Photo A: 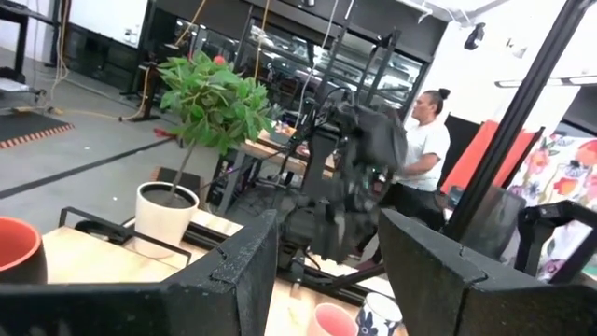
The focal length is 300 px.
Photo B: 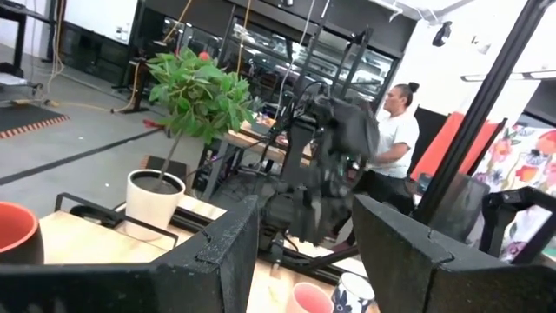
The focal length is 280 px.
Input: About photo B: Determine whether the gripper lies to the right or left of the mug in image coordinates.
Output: right
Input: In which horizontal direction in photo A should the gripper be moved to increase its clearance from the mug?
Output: right
